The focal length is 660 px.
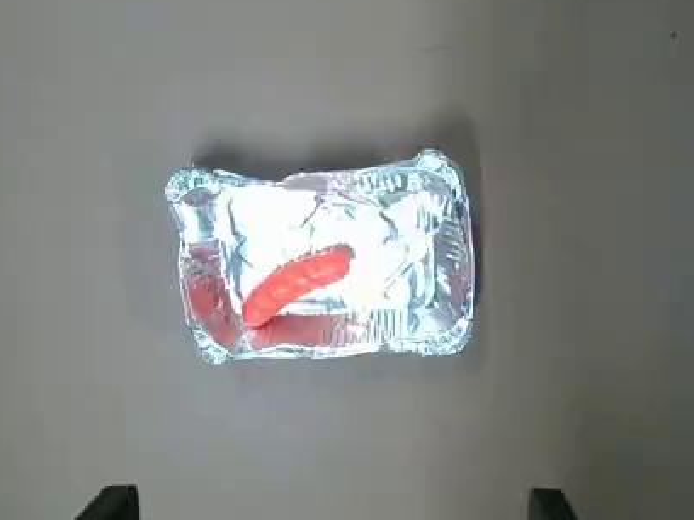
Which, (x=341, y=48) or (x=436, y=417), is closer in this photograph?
(x=341, y=48)

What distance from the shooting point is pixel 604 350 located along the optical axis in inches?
21.36

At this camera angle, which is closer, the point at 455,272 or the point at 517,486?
the point at 455,272

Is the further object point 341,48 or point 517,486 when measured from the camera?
point 517,486

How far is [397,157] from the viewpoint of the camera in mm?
527

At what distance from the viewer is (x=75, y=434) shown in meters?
0.589

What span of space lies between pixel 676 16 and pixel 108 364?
539 millimetres

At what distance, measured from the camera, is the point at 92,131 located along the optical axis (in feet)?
1.768

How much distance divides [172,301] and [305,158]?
0.165m

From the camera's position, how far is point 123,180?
1.787ft

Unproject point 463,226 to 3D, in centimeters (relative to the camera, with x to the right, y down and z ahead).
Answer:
(8.9, -2.5, 50.1)

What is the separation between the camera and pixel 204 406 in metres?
0.577

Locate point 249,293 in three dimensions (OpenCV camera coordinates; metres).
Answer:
(-0.080, 0.028, 0.545)

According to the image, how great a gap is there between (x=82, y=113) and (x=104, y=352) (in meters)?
0.200

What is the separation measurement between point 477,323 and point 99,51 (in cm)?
37.1

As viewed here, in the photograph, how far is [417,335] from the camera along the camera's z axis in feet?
1.743

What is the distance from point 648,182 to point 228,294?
35.0 centimetres

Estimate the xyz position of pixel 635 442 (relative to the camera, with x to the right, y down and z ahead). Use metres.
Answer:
(0.250, 0.158, 0.554)

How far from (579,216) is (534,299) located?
0.076 metres

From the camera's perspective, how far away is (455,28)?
1.664ft

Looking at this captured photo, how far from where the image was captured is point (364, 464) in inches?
22.69
